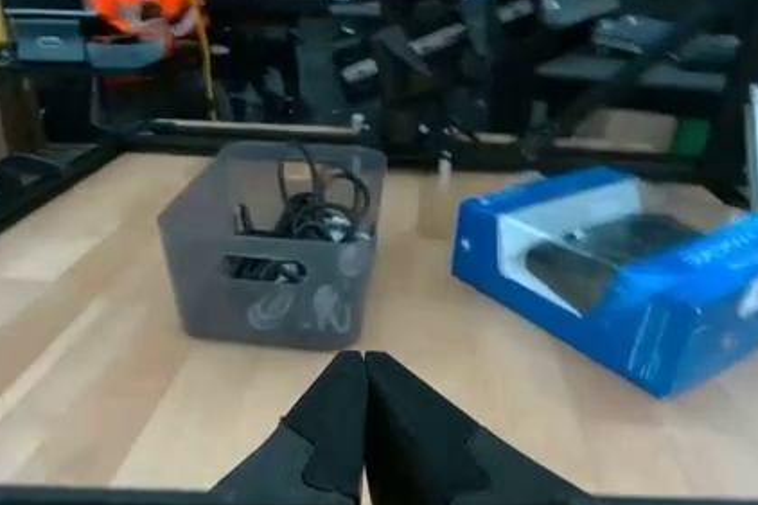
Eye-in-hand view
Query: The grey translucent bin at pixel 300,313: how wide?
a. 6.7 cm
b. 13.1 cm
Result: b
